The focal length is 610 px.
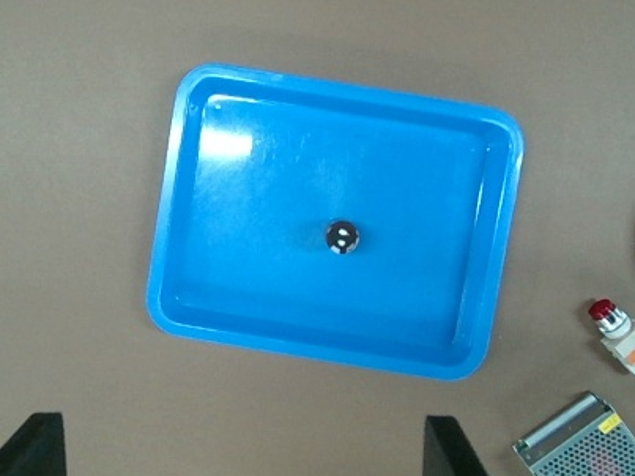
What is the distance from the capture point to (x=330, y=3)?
59.5 centimetres

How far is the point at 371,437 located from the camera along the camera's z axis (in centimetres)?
63.7

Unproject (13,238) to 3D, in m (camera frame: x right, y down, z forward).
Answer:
(-0.309, 0.001, 0.602)

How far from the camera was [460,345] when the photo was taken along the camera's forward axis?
615mm

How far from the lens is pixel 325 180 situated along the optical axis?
609 millimetres

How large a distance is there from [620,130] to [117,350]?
0.552m

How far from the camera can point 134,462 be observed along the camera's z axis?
2.062 feet

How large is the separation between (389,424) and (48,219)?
40.6 centimetres

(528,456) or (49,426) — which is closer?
(49,426)

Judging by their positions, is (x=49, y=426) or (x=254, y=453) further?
(x=254, y=453)

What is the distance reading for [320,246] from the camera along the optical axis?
615mm

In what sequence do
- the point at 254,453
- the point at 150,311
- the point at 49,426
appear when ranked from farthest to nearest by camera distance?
the point at 254,453 > the point at 150,311 > the point at 49,426

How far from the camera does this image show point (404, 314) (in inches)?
24.62

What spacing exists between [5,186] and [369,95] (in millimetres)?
374

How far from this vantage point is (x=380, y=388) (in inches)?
24.89

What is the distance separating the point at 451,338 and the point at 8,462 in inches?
21.52

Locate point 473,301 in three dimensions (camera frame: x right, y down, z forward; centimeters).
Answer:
(15.1, 6.2, 60.7)

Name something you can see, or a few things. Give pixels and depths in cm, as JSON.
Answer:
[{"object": "capacitor", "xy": [342, 238], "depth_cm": 56.2}, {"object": "blue tray", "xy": [180, 150], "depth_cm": 57.9}]
